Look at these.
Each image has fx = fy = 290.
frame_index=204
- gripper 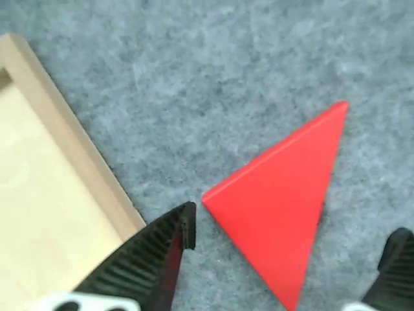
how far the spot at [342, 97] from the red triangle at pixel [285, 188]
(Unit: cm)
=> 4.1 cm
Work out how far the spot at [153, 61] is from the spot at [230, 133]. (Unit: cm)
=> 4.3 cm
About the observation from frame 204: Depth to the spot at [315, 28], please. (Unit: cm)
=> 10.5 cm
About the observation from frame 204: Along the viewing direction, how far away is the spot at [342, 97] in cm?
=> 11.1 cm
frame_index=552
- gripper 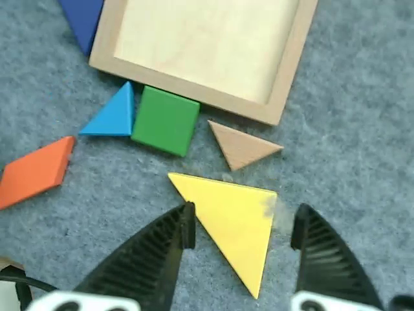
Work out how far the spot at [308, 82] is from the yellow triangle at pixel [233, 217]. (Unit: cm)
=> 9.4 cm
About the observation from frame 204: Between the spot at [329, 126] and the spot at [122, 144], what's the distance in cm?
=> 8.7 cm
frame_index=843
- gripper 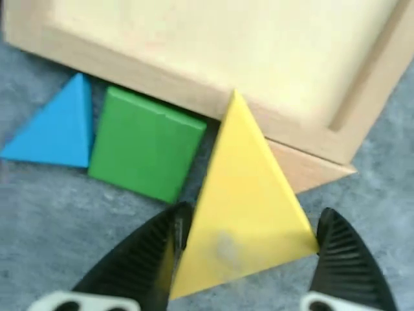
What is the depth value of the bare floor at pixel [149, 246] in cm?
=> 9.4 cm
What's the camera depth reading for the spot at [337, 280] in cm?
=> 8.2 cm
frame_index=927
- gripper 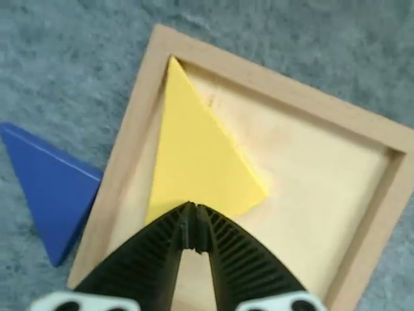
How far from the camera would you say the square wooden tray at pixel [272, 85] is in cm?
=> 11.4 cm
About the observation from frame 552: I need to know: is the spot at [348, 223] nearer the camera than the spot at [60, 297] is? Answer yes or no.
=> no
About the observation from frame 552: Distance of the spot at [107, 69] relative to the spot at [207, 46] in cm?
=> 6.2 cm
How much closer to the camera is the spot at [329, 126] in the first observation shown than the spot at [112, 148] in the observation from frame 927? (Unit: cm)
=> 2.1 cm
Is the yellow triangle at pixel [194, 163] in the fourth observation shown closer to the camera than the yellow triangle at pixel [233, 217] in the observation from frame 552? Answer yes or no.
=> yes
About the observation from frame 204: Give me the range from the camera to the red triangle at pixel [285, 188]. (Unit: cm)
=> 11.7 cm
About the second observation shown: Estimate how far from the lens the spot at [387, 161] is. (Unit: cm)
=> 17.6 cm
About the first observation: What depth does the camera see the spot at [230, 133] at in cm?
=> 12.2 cm
